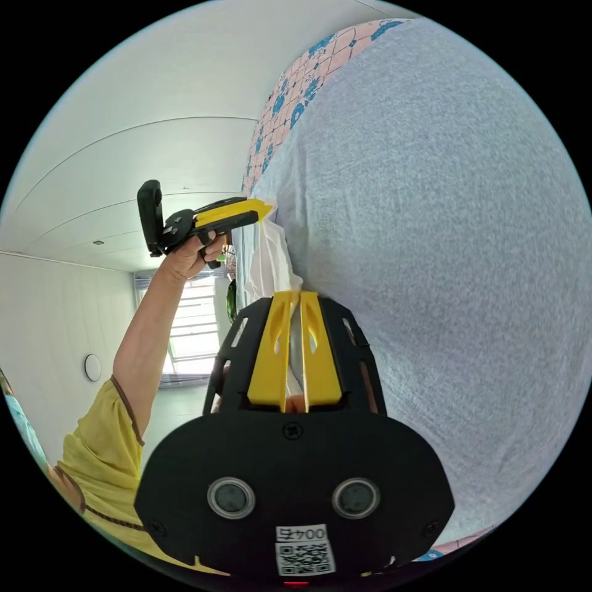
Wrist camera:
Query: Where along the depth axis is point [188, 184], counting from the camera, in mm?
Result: 858 mm
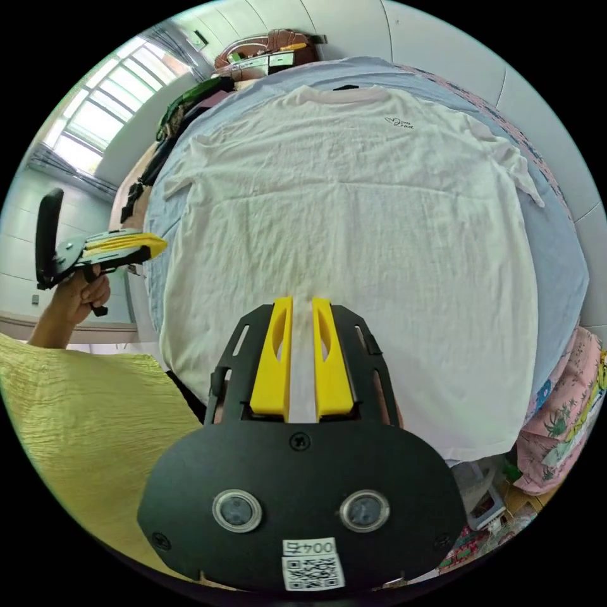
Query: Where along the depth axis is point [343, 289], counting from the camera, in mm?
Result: 199 mm
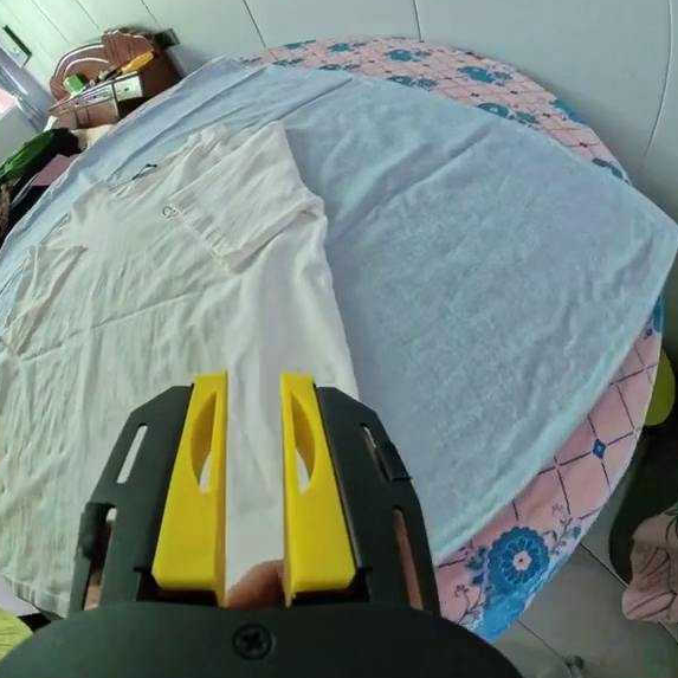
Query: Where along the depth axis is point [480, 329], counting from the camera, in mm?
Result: 289 mm
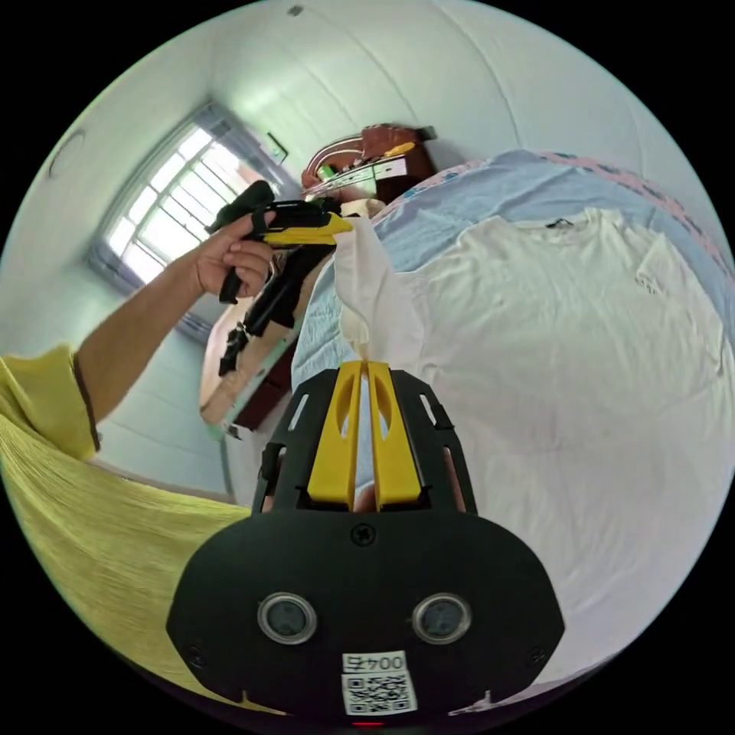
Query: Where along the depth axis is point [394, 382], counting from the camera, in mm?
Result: 102 mm
